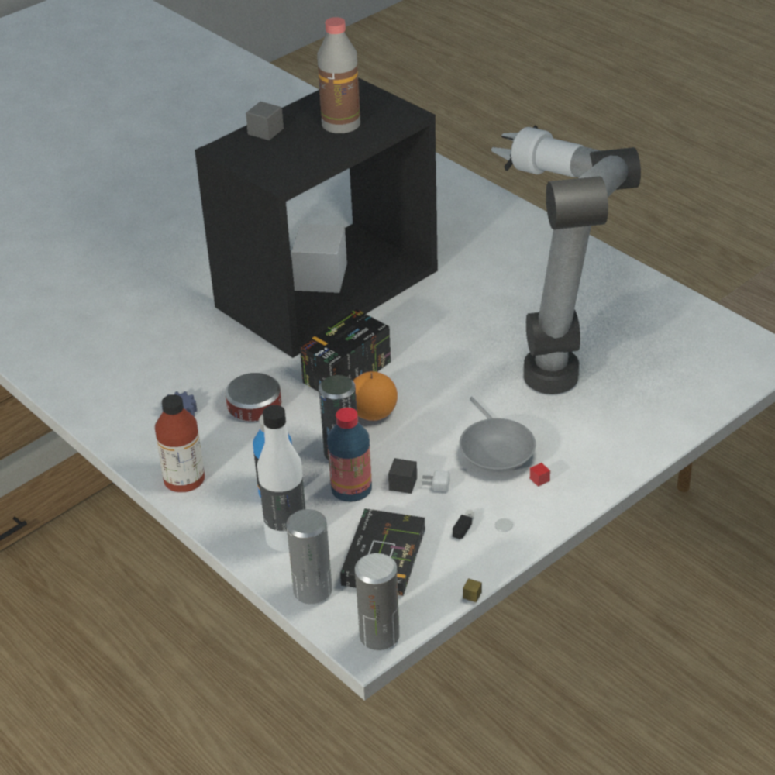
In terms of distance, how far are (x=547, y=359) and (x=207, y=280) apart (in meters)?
0.642

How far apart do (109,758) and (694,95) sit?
2.887 meters

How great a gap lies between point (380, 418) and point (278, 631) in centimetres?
99.2

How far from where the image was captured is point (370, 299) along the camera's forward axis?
2616 millimetres

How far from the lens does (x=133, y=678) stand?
124.07 inches

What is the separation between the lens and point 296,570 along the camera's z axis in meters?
2.076

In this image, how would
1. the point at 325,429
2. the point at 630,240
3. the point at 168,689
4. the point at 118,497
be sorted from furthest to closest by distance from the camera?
the point at 630,240 → the point at 118,497 → the point at 168,689 → the point at 325,429

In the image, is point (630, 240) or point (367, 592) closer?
point (367, 592)

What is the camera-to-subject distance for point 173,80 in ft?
10.666

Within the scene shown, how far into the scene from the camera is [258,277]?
2485mm

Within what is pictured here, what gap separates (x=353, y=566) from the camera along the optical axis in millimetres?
2128

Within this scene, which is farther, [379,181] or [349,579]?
[379,181]

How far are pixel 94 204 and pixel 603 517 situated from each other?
47.20 inches

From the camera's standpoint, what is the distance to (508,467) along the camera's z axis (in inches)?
89.33

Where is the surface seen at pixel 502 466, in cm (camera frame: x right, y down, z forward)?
(16.9, 11.7, 230.5)

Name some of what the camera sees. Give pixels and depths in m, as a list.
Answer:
- plug [463, 525]: 2.199 m
- bottle [279, 478]: 2.103 m

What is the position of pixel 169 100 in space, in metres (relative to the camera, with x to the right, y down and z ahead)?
(-0.444, -0.584, 3.189)

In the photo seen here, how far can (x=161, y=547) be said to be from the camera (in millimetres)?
3434
